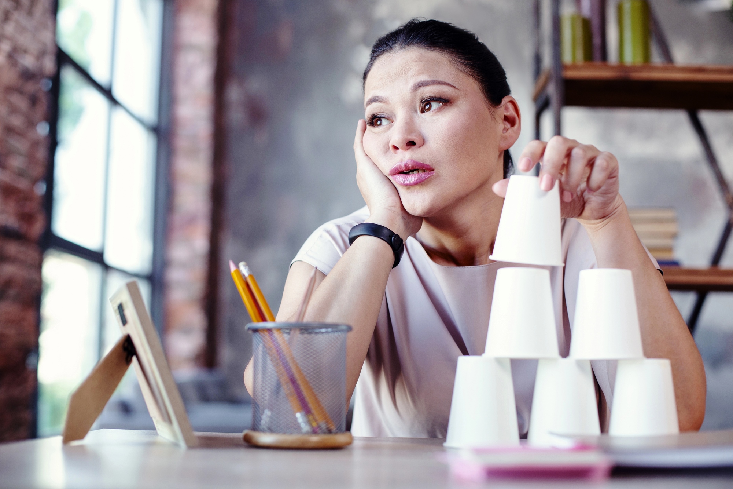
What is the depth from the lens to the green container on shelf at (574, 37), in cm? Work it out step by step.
Edges: (575, 12), (576, 62)
Physical span parallel to the image plane ≈ 17.3 cm
Apparent span = sqrt((576 - 575)^2 + (62 - 12)^2) = 50 px
Focal length ≈ 640 px
Depth = focal length * physical span / apparent span = 640 * 17.3 / 50 = 221.4 cm
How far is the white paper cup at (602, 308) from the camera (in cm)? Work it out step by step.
Edges: (606, 268), (606, 359)
Physical span parallel to the image plane ≈ 8.7 cm
Apparent span = 359 - 268 = 91 px
Depth = focal length * physical span / apparent span = 640 * 8.7 / 91 = 61.2 cm
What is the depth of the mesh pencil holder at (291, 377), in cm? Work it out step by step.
Edges: (297, 323), (297, 448)
Physical span parallel to the image plane ≈ 12.0 cm
Apparent span = 448 - 323 = 125 px
Depth = focal length * physical span / apparent span = 640 * 12.0 / 125 = 61.4 cm
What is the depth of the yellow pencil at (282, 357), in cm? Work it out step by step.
Edges: (230, 261), (324, 433)
Physical span parallel to the image plane ≈ 18.7 cm
Apparent span = sqrt((324 - 230)^2 + (433 - 261)^2) = 196 px
Depth = focal length * physical span / apparent span = 640 * 18.7 / 196 = 61.1 cm
